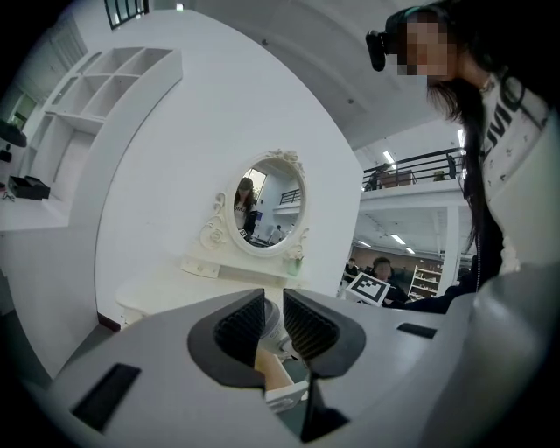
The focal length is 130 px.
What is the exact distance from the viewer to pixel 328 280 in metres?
1.029

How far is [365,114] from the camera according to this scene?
3152mm

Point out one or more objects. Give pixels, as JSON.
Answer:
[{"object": "drawer", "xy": [272, 375]}]

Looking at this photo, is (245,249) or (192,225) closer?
(192,225)

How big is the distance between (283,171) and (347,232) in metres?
0.798

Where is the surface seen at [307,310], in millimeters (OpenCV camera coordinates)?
(20, 57, 76)

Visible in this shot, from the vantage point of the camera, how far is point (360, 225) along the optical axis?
4.327 metres

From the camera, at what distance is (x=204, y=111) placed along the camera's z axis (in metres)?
0.616

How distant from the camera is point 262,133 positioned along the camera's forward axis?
75.1cm

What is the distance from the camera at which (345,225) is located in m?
1.107

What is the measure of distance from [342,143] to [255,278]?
4.572 ft

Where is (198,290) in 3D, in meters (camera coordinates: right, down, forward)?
(-0.301, 0.255, 0.427)

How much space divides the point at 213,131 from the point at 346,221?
1225 millimetres

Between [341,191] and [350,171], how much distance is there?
0.277 meters

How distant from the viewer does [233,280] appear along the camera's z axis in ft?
2.049

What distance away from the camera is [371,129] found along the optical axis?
323.9 centimetres

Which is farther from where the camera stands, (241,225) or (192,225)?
(241,225)
